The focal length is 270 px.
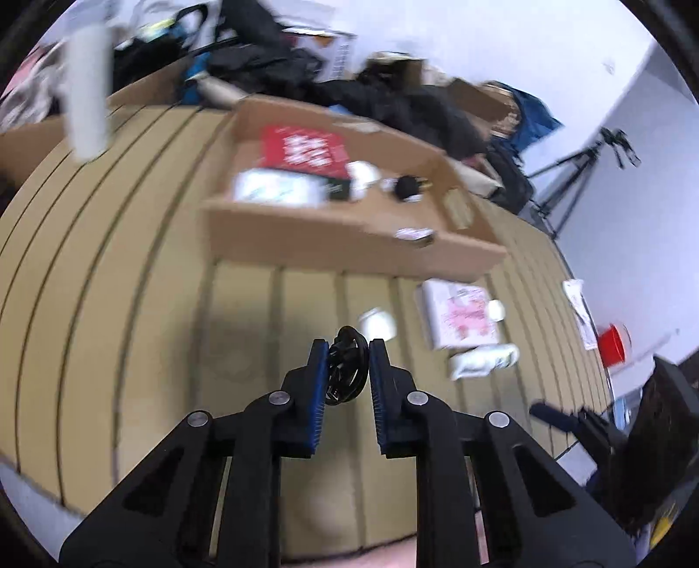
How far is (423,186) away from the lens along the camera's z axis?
16.53 inches

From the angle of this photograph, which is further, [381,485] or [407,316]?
[407,316]

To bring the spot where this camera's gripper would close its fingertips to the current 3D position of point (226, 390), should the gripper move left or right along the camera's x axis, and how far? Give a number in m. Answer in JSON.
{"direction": "left", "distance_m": 0.084}

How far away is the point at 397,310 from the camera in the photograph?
261 millimetres

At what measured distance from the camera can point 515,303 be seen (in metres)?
0.361

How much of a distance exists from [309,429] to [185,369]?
0.461 ft

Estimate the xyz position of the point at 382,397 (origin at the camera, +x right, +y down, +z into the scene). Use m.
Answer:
(0.011, 0.038, 0.080)

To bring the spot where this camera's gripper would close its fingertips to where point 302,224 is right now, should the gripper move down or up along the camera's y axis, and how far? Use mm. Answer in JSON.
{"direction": "up", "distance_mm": 78}

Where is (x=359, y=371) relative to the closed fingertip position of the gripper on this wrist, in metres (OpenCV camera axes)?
(0.006, 0.005, -0.020)

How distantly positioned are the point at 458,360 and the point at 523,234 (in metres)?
0.468

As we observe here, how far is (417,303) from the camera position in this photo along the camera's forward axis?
0.907 ft

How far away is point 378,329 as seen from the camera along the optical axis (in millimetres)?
235

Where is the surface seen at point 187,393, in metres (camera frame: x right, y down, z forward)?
(-0.111, 0.080, 0.150)

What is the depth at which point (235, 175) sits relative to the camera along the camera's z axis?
0.900 feet

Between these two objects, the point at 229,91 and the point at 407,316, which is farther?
the point at 229,91

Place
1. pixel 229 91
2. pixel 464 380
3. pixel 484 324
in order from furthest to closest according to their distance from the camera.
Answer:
pixel 229 91, pixel 484 324, pixel 464 380

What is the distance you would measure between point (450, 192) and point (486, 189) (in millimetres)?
301

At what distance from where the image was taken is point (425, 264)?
0.275 meters

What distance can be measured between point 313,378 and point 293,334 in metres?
0.126

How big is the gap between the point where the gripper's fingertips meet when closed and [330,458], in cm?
10.1

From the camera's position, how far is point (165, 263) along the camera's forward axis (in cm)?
19.3

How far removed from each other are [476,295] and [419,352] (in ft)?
0.382

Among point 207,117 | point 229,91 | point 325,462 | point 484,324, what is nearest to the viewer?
point 325,462

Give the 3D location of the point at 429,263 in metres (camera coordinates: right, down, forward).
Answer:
(0.087, -0.016, 0.276)

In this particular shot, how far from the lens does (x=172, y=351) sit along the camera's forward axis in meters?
0.161

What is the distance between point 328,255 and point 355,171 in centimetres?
15.5

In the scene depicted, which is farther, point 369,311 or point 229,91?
point 229,91
